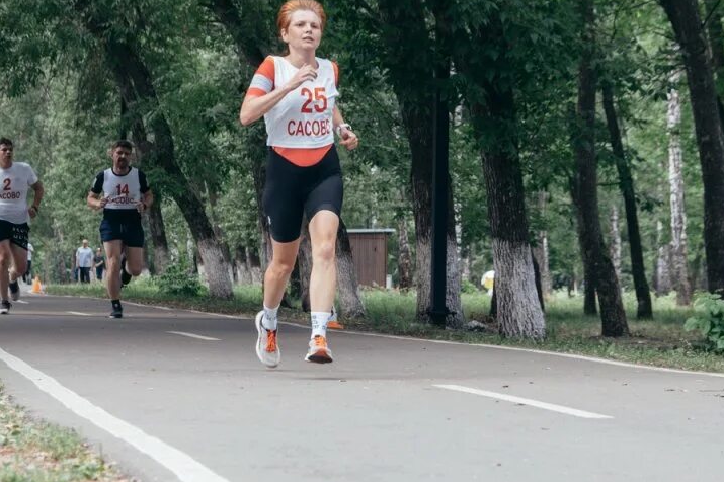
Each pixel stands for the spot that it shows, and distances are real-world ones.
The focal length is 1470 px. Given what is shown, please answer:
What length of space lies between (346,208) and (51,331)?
3516 cm

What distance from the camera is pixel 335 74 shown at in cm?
943

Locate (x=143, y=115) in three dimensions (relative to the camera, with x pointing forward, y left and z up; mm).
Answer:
(28282, 4226, 2416)

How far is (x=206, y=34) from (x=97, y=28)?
225cm

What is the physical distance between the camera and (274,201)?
31.1 feet

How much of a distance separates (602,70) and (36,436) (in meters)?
14.6

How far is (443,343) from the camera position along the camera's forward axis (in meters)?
14.0

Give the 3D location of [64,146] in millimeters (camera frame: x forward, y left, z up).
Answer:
(54914, 11174, 3553)

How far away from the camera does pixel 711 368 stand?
11.5 meters

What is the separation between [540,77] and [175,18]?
34.1 feet

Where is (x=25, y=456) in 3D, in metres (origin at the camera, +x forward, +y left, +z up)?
(5.94, 1.36, -0.87)

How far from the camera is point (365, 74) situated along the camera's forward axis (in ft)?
55.3

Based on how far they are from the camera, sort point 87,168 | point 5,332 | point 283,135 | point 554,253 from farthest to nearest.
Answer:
1. point 554,253
2. point 87,168
3. point 5,332
4. point 283,135

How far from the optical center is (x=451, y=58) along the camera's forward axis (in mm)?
16194

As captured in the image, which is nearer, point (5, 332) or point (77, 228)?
point (5, 332)

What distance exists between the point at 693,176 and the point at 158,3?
693 inches

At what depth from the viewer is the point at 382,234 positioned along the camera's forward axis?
55333 mm

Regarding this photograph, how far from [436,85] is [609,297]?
7.15 m

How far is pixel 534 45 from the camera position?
605 inches

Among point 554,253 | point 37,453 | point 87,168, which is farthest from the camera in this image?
point 554,253

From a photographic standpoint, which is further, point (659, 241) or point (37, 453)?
point (659, 241)

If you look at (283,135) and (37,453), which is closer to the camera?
(37,453)

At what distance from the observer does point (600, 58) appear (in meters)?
20.0
